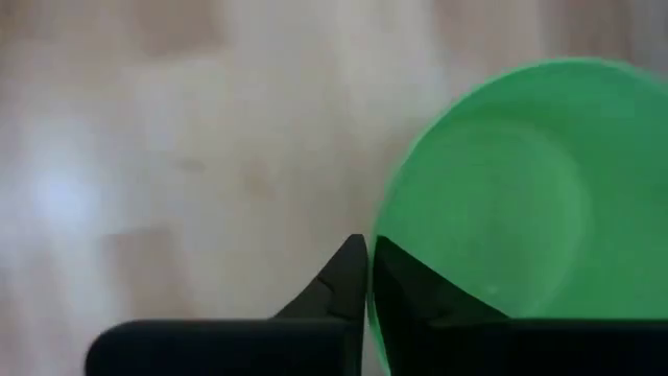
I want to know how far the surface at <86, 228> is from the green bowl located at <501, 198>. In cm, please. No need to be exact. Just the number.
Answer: 20
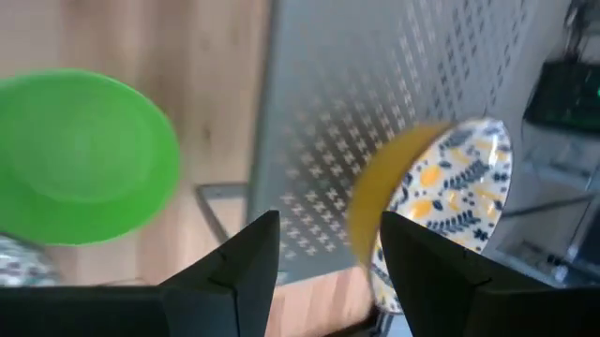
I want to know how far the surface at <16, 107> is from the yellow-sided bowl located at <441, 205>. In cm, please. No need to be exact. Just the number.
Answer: 30
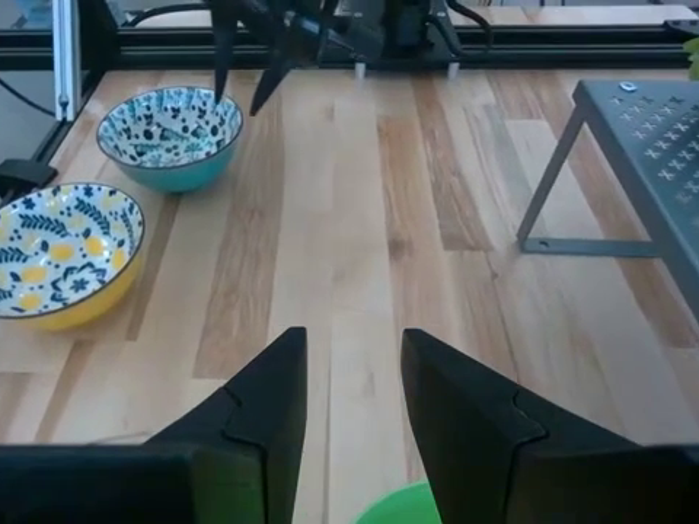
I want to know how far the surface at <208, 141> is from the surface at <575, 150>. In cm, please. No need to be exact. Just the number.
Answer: 35
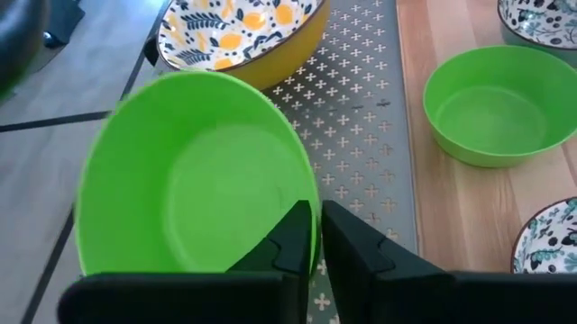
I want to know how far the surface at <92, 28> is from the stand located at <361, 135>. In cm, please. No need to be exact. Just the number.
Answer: 345
